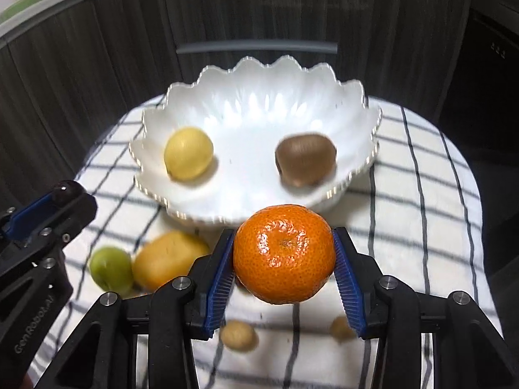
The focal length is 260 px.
Prompt: To put the lemon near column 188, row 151 on the opposite side of the kiwi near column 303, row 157 in the camera's view, should it be moved left or right? Return JSON.
Response: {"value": "right"}

Prompt: If the lemon and the kiwi were accidentally swapped, on which side of the kiwi would the lemon then be, left or right? Return JSON.
Response: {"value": "right"}

